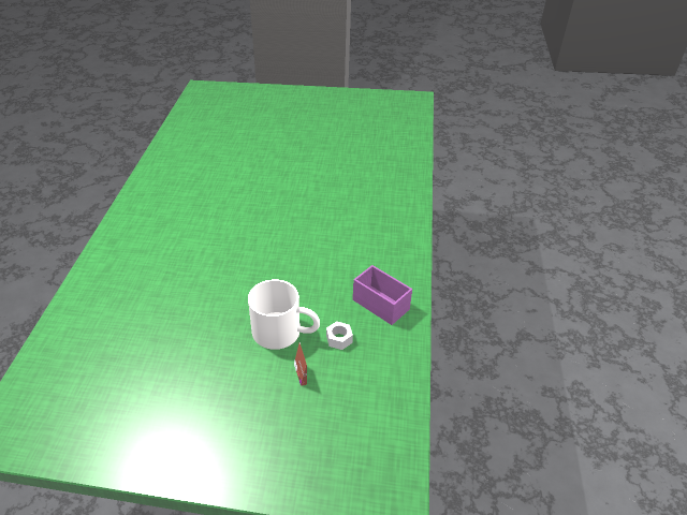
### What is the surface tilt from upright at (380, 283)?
1 degree.

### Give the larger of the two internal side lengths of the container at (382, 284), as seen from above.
8.0 cm.

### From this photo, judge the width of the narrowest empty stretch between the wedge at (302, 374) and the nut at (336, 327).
5.7 cm.

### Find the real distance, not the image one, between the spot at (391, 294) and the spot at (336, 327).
12.5 cm.

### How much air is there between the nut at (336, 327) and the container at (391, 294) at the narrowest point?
6.1 cm.

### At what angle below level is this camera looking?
42 degrees.

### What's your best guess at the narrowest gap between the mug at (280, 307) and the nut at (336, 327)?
1.8 cm.

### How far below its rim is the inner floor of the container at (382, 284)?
4.7 cm.

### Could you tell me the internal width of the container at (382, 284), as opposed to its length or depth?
4.3 cm.

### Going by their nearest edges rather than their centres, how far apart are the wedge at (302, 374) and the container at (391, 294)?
16.0 cm.

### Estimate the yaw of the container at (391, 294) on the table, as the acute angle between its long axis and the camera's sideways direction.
41 degrees.

